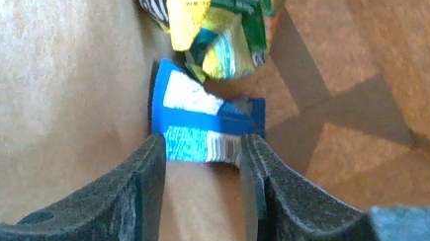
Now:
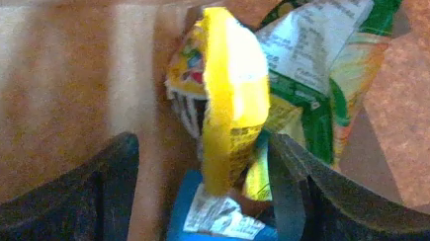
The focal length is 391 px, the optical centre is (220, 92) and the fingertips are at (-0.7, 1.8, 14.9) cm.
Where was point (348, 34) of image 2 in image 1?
out of view
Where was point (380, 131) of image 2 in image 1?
[305, 37]
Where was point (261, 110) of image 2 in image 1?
out of view
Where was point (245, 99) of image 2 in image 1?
out of view
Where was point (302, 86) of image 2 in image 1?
out of view
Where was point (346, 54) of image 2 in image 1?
out of view
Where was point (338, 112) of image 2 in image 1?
[266, 6]
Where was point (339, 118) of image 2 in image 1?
[267, 11]
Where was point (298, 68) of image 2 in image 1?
out of view
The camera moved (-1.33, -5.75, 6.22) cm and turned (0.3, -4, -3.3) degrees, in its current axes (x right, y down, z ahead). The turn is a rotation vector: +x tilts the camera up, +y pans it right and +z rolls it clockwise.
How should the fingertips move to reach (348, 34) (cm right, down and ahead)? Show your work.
In image 1: out of view, so can't triangulate
Depth by eye ≈ 18.5 cm
Right of the camera = (x − centre x) × depth / focal length = (348 − 220) × 18.5 / 391 = 6.1 cm
Down from the camera = (y − centre y) × depth / focal length = (34 − 92) × 18.5 / 391 = -2.7 cm
From the fingertips = (right, down, depth) − fingertips = (6.1, -2.7, 18.5) − (-0.7, 1.8, 14.9) = (6.8, -4.5, 3.6) cm
Is that point where the fingertips would close? no
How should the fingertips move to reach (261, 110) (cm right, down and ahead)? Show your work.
In image 1: out of view, so can't triangulate
Depth by eye ≈ 15.3 cm
Right of the camera = (x − centre x) × depth / focal length = (261 − 220) × 15.3 / 391 = 1.6 cm
Down from the camera = (y − centre y) × depth / focal length = (110 − 92) × 15.3 / 391 = 0.7 cm
From the fingertips = (right, down, depth) − fingertips = (1.6, 0.7, 15.3) − (-0.7, 1.8, 14.9) = (2.3, -1.1, 0.4) cm
Is that point where the fingertips would close? maybe
